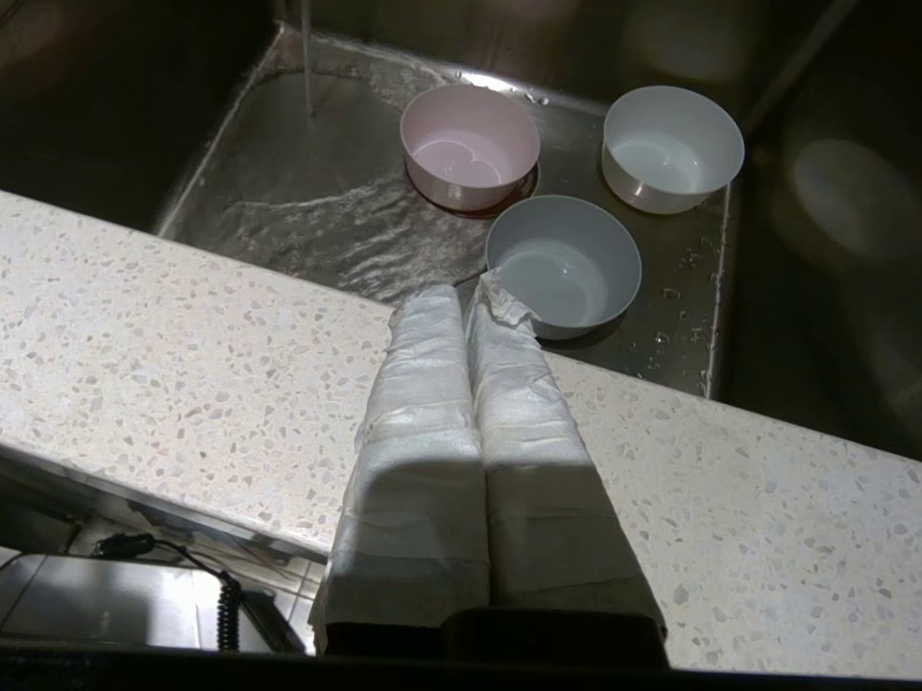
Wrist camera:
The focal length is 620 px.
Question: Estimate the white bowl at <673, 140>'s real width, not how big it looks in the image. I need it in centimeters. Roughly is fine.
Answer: approx. 11 cm

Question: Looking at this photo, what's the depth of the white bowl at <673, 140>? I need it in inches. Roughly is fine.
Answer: approx. 22 in

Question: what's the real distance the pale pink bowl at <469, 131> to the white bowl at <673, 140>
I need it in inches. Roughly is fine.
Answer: approx. 7 in

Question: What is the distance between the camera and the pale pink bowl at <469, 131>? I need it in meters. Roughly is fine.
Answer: approx. 0.56 m

